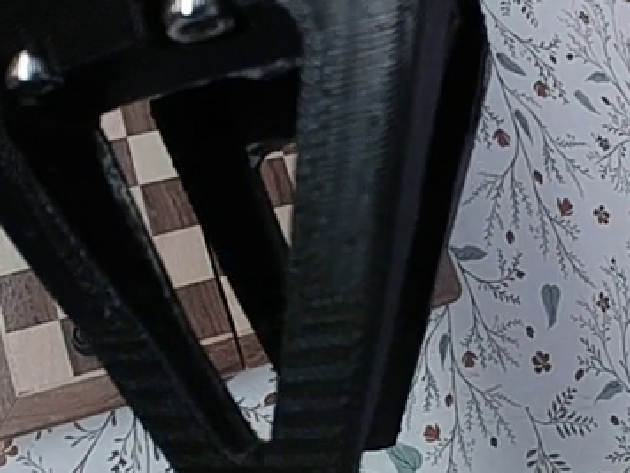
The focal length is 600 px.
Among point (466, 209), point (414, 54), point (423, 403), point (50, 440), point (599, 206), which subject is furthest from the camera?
point (599, 206)

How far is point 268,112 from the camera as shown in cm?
11.1

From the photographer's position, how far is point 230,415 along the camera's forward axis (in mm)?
73

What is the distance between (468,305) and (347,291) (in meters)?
0.352

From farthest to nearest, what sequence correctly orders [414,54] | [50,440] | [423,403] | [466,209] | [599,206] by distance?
[599,206]
[466,209]
[423,403]
[50,440]
[414,54]

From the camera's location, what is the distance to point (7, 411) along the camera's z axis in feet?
0.896

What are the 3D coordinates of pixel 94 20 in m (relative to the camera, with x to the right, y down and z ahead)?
(-0.022, -0.022, 0.055)

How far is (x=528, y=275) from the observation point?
1.366ft

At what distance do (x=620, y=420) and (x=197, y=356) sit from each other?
43.2cm

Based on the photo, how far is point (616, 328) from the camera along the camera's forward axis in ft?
1.403

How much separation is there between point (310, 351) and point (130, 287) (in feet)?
0.077

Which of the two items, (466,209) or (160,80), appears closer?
(160,80)

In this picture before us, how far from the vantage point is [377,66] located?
0.165 feet

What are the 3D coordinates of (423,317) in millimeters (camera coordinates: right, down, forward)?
(18, 14, 101)

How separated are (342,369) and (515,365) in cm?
36.4

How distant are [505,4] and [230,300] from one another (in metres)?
0.367

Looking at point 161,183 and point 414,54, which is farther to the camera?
point 161,183

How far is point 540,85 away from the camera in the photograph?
1.567ft

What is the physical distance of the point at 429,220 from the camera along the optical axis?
0.327 feet

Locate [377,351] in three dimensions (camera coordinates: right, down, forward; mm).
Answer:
(7, 12, 62)

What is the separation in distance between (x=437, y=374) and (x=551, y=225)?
0.153 m

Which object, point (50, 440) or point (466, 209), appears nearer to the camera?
point (50, 440)

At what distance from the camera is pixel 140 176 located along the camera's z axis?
329 millimetres
